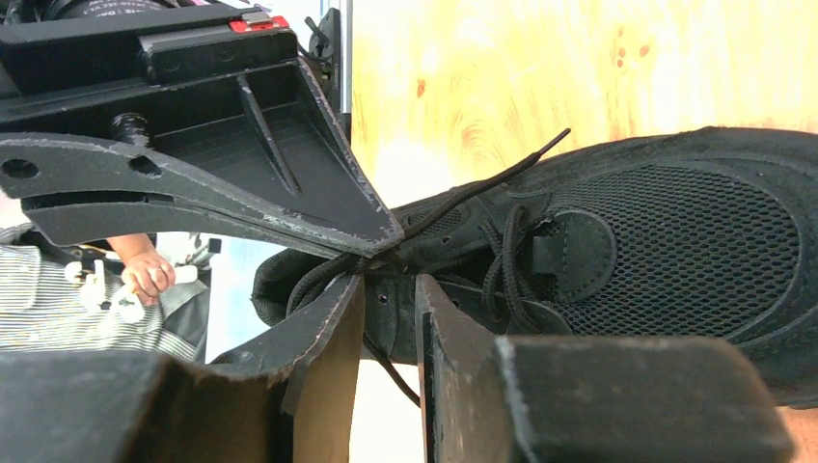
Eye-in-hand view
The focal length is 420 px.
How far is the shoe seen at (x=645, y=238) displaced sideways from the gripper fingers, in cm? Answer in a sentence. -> To line the gripper up with the shoe seen at (x=645, y=238), it needs to move 7.5cm to the right.
